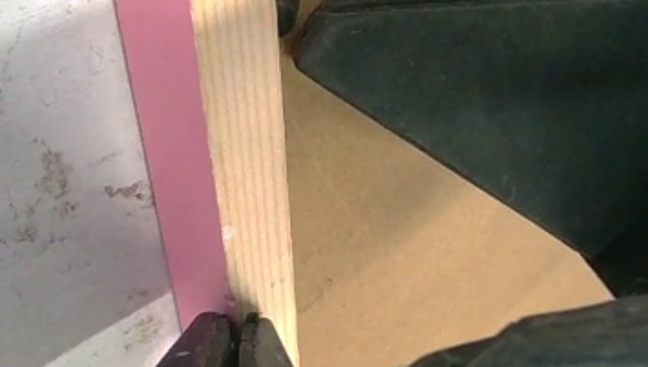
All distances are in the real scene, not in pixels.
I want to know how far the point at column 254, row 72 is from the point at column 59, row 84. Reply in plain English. About 3.0 cm, straight-line.
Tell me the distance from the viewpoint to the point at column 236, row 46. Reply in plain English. 11.7 cm from the camera.
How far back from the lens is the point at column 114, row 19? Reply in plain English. Estimated at 12.1 cm.
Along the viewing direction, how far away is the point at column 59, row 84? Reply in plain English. Looks like 11.9 cm.
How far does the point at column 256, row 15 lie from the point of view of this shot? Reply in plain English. Close to 11.6 cm.
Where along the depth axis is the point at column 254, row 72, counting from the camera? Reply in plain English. Around 12.0 cm.
